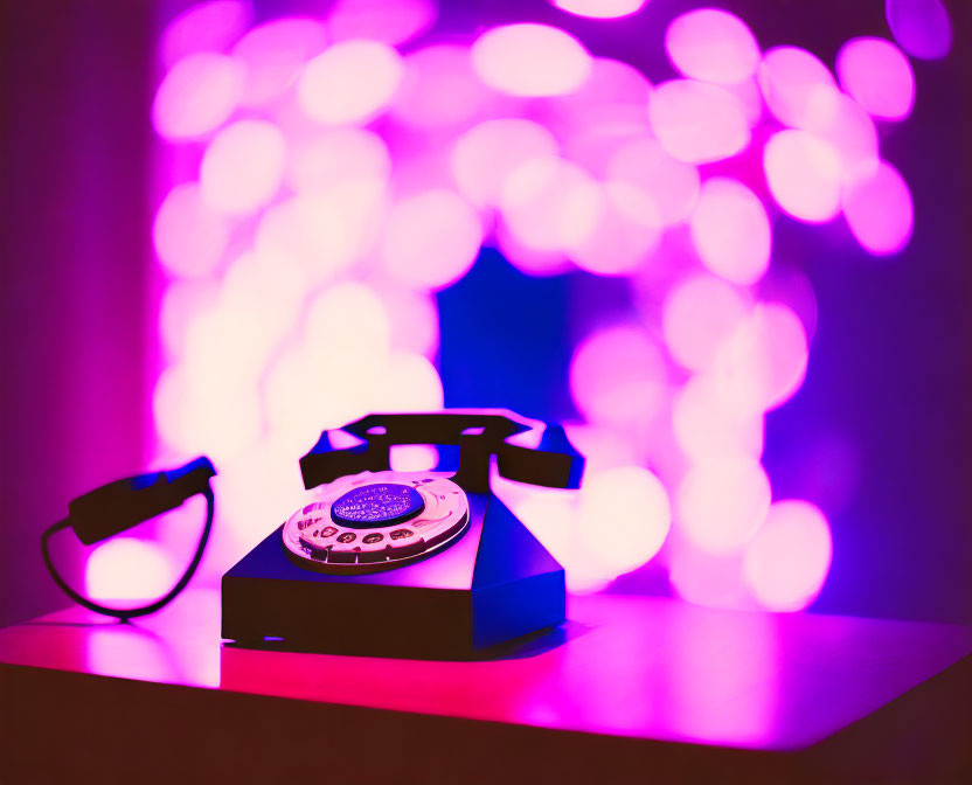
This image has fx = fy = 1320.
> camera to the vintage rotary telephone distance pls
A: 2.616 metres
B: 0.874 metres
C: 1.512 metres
B
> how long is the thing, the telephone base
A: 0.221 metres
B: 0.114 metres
A
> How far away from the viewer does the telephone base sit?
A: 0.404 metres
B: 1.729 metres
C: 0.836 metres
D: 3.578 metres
C
